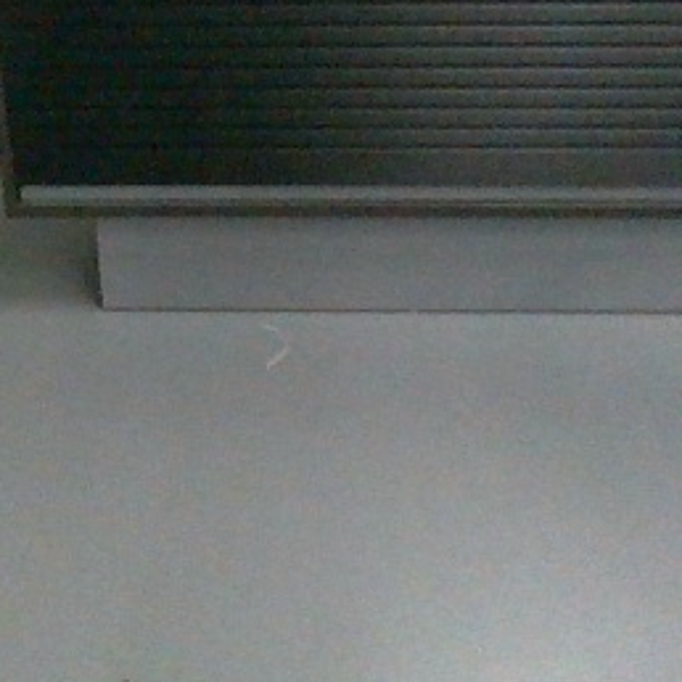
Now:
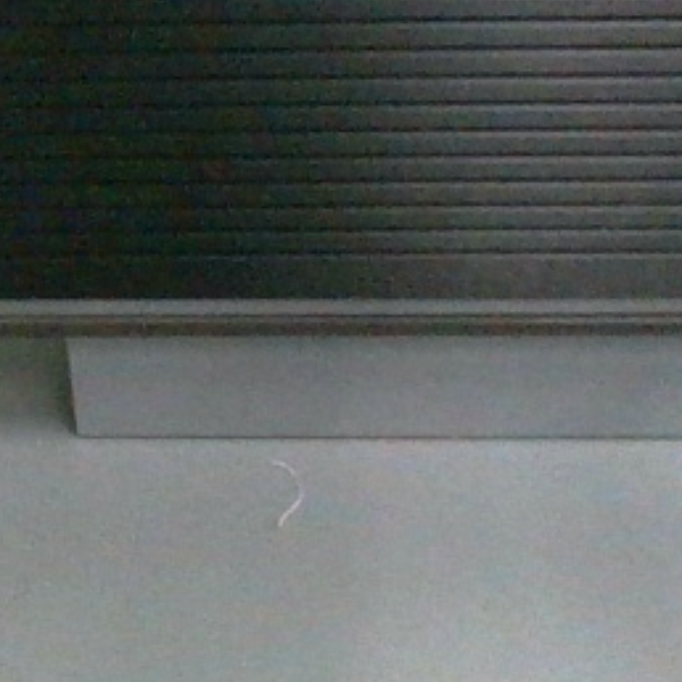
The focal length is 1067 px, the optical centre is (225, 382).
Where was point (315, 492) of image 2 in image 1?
[305, 352]
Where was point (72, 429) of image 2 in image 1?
[99, 304]
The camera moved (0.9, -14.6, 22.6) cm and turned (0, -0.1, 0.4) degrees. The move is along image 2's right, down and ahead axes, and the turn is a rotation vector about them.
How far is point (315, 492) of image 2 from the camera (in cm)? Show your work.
In image 1: (305, 352)
Lens distortion: small
Without the rotation = (305, 352) rotated by (0, 0.1, -0.4) degrees = (307, 351)
Disparity in y = 351 - 492 = -141 px
Pixels from centre = 351 - 382 = -31 px
Depth = (focal length * move down - pixels from centre * move ahead) / disparity = (1067 * (-14.6) - (-31) * 22.6) / (-141) = (-15578.2 - (-700.6)) / (-141) = -14877.6 / (-141) = 105.5 cm
